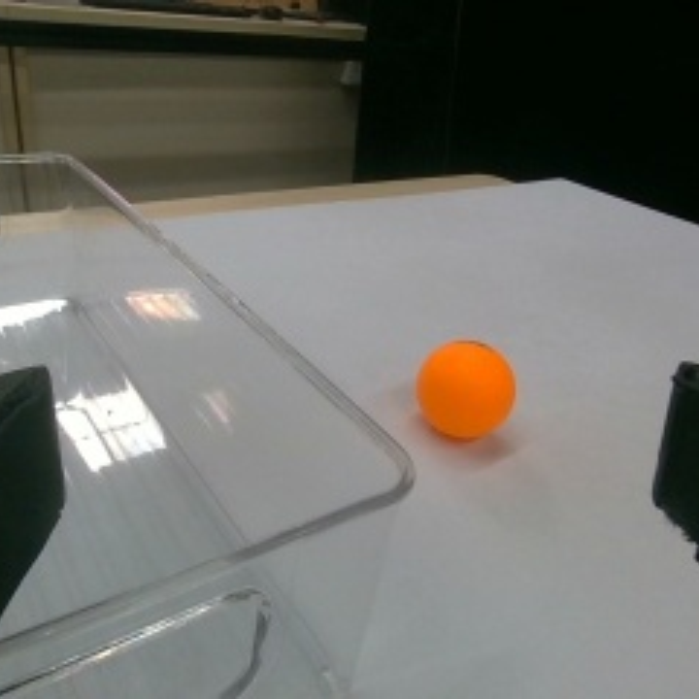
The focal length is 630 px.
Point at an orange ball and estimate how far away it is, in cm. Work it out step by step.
Pixel: (467, 382)
Edge pixels: (417, 390), (514, 390)
Span in the image = 514 - 417 = 97 px
True span: about 3.8 cm
Depth = focal length * true span / span in the image = 630 * 3.8 / 97 = 24.7 cm
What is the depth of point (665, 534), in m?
0.229
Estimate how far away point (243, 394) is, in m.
0.185
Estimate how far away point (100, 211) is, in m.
0.263
